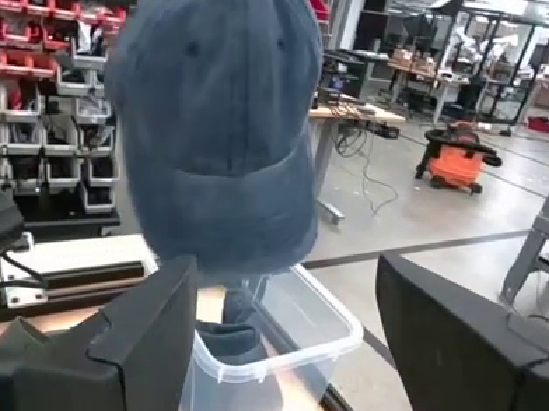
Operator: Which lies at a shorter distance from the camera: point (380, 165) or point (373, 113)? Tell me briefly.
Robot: It looks like point (373, 113) is nearer.
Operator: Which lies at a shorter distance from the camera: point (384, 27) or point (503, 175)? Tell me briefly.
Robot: It looks like point (503, 175) is nearer.
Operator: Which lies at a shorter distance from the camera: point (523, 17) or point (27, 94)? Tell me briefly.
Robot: It looks like point (27, 94) is nearer.
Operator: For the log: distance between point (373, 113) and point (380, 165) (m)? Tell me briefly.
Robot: My estimate is 1.8 meters.
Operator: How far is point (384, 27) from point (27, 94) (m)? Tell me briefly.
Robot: Somewhere around 5.3 meters.
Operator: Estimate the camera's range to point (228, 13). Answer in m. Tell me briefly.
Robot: It's about 0.3 meters away.
